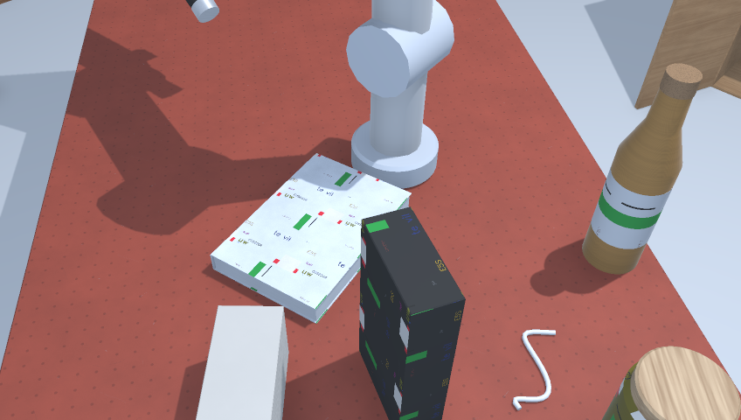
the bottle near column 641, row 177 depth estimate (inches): 24.3
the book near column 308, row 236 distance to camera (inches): 27.9
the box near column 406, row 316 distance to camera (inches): 18.0
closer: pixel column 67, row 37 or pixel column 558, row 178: pixel column 558, row 178
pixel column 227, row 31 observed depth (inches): 41.2
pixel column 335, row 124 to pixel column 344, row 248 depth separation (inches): 7.3
